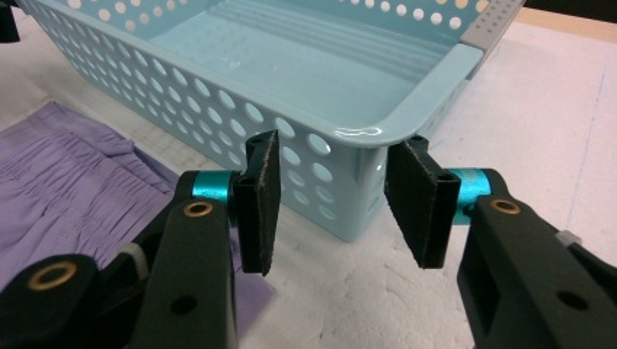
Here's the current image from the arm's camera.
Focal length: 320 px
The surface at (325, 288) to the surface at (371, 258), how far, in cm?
about 2.7 cm
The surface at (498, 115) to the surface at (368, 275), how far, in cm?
about 14.6 cm
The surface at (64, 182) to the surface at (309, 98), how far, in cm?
about 15.6 cm
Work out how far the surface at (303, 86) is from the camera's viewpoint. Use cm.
about 24.0 cm
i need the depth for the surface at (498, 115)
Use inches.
about 8.3 in
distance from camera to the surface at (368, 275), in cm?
about 14.8 cm
